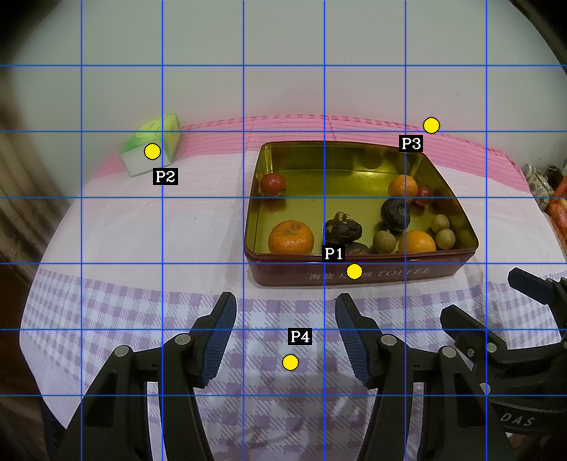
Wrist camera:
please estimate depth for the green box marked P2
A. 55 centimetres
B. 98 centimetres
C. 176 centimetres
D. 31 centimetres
D
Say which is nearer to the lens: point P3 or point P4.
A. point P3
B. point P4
B
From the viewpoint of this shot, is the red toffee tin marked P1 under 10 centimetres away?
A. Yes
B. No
B
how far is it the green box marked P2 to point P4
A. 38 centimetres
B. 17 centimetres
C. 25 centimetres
A
